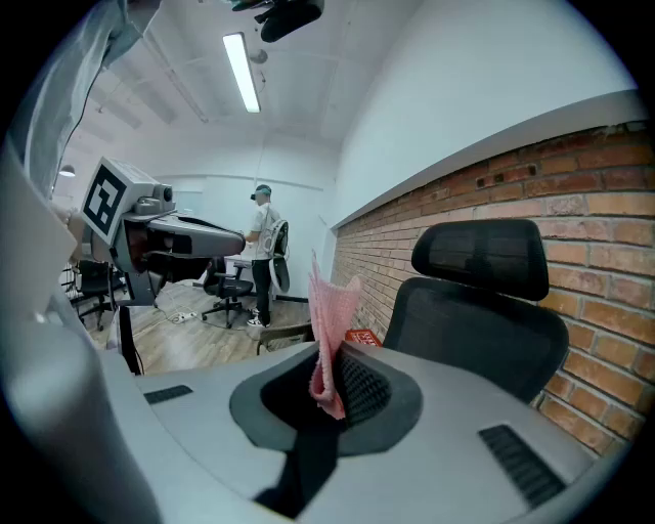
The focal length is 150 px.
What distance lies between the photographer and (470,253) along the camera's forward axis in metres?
0.308

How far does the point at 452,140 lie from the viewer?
1.173 ft

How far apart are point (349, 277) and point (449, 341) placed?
4.620 ft

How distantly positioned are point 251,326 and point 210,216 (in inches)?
89.34

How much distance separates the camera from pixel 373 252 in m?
1.241

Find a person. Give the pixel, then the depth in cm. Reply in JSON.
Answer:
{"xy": [265, 256], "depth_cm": 175.7}

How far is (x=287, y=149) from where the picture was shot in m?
2.555

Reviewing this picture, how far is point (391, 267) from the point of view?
0.941 m

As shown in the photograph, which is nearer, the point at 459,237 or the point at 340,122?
the point at 459,237

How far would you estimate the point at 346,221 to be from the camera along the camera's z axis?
1933 millimetres

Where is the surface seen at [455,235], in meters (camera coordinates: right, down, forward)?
(0.349, -0.072, 0.352)

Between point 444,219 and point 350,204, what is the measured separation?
1.122 meters

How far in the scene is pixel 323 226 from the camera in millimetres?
2836

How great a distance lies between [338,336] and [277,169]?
3.211 m

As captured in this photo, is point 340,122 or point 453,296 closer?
point 453,296

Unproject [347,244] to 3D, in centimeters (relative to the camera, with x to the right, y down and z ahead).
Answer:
(24.3, -23.5, 202.8)

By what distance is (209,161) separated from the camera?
2.286m

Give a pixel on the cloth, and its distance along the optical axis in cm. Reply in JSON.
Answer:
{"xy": [333, 329], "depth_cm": 10.0}

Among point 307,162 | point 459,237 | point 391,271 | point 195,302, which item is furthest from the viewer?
point 307,162
